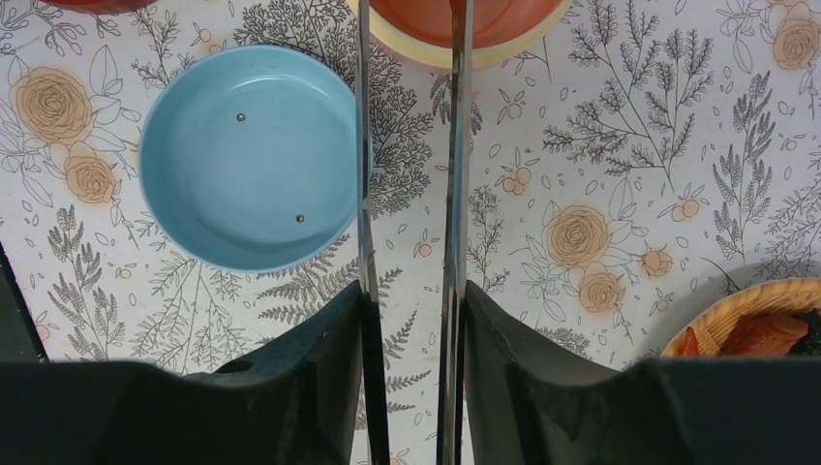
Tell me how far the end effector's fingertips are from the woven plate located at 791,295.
25.0 cm
